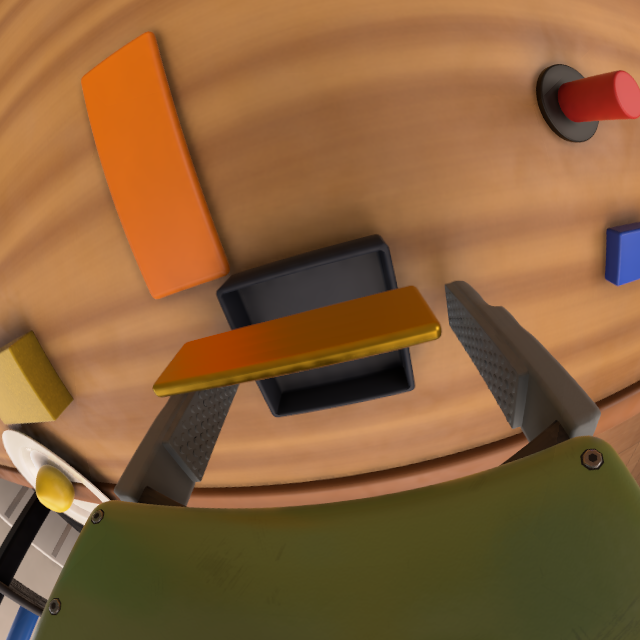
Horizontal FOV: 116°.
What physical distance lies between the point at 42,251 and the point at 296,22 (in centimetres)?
20.3

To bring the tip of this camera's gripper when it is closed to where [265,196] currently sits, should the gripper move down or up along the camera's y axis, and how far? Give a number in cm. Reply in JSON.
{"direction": "up", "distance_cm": 6.3}

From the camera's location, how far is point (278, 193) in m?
0.136

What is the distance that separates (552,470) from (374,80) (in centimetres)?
14.9

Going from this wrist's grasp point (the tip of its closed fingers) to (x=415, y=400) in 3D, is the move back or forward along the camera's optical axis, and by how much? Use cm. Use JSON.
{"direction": "forward", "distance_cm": 3.8}

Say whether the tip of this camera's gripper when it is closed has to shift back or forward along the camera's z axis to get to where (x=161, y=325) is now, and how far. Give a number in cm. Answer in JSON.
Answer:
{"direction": "forward", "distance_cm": 2.3}

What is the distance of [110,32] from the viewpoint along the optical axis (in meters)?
0.092

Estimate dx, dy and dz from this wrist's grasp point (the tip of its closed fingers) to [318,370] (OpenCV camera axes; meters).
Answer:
(-0.009, 0.022, 0.027)

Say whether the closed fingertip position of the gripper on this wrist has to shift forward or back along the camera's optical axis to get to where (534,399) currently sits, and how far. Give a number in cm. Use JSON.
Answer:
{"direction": "back", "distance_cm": 7.8}

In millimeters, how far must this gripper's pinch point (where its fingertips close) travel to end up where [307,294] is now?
24

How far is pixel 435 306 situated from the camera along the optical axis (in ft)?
0.514

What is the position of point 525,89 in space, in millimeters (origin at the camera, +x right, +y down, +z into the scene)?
(101, -114, 102)

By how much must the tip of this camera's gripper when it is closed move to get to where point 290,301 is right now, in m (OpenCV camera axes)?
(-0.023, -0.015, 0.010)

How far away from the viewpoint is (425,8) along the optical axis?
8.9cm

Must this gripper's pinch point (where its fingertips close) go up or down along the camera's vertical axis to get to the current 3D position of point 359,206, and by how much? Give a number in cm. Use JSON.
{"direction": "up", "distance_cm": 5.7}

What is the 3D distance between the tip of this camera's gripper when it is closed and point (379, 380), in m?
0.041

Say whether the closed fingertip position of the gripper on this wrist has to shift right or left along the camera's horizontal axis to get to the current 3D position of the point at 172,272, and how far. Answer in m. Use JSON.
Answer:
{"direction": "left", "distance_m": 0.083}

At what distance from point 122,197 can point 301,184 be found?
0.299ft

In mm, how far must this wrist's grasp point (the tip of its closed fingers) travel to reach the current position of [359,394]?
39

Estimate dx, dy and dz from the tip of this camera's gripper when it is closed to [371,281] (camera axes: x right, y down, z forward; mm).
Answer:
(17, -24, 3)
